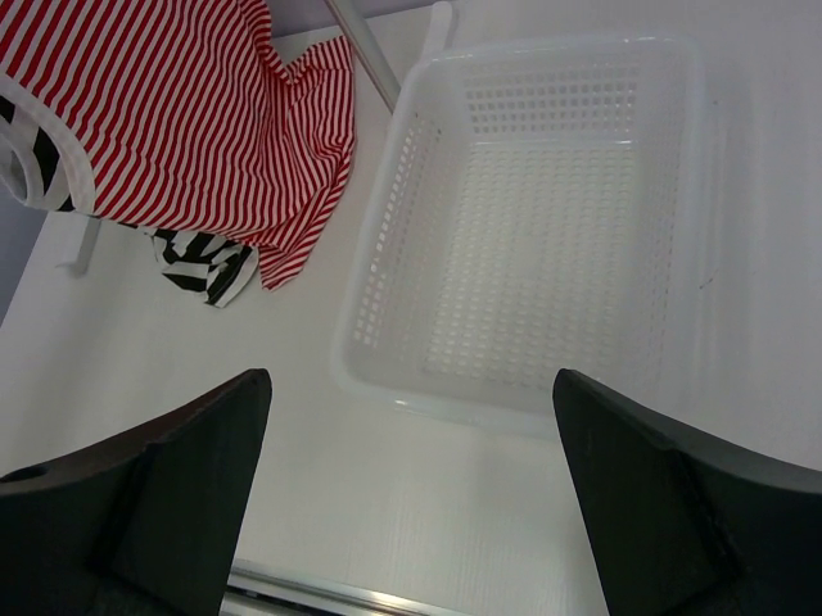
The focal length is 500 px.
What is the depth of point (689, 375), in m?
0.414
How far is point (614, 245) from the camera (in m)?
0.466
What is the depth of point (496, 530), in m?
0.425
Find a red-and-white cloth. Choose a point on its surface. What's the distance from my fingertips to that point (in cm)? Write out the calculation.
Where the fingertips would meet: at (410, 379), depth ≈ 14.9 cm
Red-and-white cloth: at (172, 109), depth ≈ 47.1 cm
Forward = object depth - fingertip depth = 47.1 - 14.9 = 32.2 cm
Right of the fingertips ≈ -22.8 cm
Down from the fingertips ≈ -21.2 cm
Total distance = √(forward² + right² + down²) = √(32.2² + (-22.8)² + (-21.2)²) = 44.8 cm
